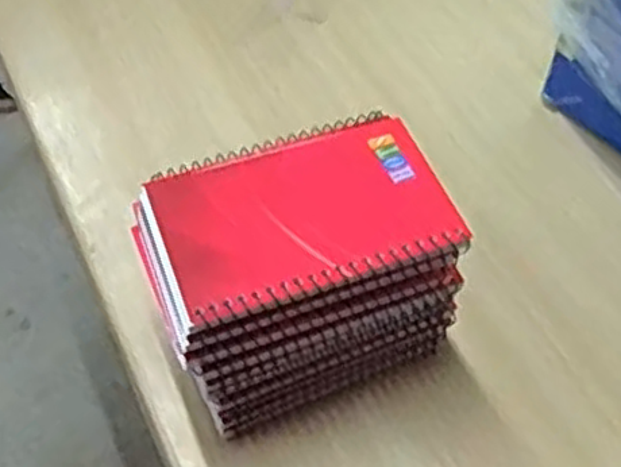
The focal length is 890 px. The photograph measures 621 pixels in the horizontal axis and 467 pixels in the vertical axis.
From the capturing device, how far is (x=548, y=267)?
543 mm

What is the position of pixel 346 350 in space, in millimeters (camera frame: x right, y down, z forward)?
(17, 56, 431)

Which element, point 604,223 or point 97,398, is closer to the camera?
point 604,223

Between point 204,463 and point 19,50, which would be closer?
point 204,463

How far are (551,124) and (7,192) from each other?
5.218 ft

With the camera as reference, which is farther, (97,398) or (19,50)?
(97,398)

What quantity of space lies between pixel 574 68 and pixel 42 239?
1397 mm

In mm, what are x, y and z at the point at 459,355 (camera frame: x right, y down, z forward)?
(80, 66, 485)

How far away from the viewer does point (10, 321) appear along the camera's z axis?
5.376ft

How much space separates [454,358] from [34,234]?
146.9 centimetres

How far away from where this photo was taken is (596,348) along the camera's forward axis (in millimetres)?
511

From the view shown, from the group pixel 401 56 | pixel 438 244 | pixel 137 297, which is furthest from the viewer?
pixel 401 56

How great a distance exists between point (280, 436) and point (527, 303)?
0.168m

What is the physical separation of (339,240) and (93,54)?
1.064 ft

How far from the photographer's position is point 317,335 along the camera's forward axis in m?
0.409

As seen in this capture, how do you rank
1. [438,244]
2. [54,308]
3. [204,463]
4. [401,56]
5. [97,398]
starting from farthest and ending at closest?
[54,308] → [97,398] → [401,56] → [204,463] → [438,244]

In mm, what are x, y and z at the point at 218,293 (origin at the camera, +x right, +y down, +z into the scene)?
(-40, 25, 381)

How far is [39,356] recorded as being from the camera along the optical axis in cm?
158.7

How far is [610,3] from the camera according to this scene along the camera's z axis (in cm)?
50.7

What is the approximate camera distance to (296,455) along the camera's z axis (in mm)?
459

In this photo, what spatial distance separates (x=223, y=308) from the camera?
37.4 cm

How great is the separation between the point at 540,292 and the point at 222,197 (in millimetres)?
219

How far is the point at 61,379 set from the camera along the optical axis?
155.0 cm
